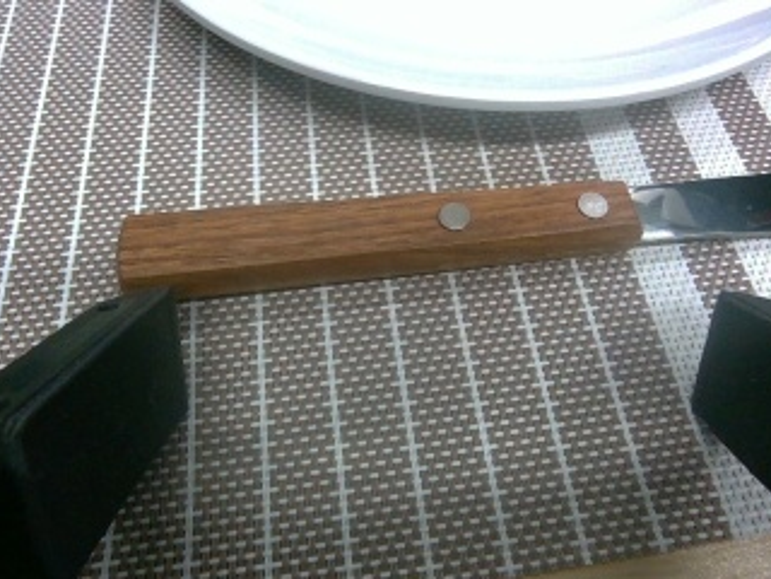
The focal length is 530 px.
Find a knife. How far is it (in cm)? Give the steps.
Location: (210, 252)
Endpoints: (506, 188), (511, 260)
Size in pixels = sqrt((511 - 506)**2 + (260 - 188)**2) = 72 px
Real size ~ 1.4 cm
Distance = focal length * real size / size in pixels = 530 * 1.4 / 72 = 10.3 cm
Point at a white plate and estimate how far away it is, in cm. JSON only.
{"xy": [511, 54], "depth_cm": 12.7}
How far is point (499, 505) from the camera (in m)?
0.088
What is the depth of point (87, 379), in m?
0.063
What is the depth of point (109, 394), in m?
0.067
